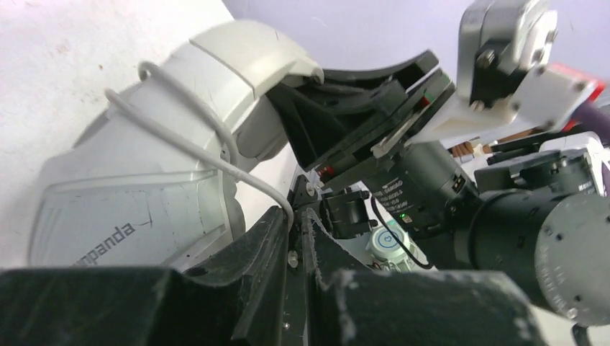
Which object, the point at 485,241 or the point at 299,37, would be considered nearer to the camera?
the point at 485,241

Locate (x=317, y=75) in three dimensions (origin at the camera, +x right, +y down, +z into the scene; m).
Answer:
(0.009, -0.065, 0.199)

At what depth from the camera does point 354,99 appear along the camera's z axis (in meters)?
0.182

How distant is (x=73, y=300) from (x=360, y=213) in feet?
1.549

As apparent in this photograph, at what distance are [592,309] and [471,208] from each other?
0.071m

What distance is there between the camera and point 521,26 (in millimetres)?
109

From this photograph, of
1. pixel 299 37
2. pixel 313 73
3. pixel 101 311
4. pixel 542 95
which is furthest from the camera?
pixel 299 37

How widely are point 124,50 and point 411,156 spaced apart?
362mm

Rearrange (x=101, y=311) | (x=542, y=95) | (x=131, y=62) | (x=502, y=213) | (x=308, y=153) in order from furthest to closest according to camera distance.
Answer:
1. (x=131, y=62)
2. (x=308, y=153)
3. (x=502, y=213)
4. (x=542, y=95)
5. (x=101, y=311)

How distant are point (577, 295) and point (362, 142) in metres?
0.116

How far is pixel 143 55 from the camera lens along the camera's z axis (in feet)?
1.283

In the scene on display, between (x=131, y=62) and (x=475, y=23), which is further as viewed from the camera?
(x=131, y=62)

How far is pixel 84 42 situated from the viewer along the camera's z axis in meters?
0.330

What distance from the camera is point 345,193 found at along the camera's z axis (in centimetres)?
49.9

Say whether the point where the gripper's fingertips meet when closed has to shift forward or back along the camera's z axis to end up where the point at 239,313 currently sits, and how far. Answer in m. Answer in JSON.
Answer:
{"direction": "back", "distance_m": 0.092}

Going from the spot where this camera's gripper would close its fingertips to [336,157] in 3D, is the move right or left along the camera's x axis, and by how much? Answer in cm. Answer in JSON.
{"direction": "right", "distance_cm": 2.7}

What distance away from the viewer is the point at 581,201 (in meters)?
0.128

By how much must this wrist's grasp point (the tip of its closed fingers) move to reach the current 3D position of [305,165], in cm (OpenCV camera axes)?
(0.7, -2.6, 8.7)

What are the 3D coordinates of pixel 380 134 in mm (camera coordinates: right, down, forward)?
(41, -23, 168)

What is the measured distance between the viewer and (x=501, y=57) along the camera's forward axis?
116 millimetres

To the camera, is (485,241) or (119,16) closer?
(485,241)

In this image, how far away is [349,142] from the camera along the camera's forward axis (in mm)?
185

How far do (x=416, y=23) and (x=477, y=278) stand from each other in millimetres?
676

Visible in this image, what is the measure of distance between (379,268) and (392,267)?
3.9 centimetres

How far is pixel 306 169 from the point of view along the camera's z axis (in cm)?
23.4

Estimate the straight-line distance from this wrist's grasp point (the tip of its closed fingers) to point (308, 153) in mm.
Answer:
90

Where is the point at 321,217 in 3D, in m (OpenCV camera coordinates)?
(0.033, 0.071, 0.548)
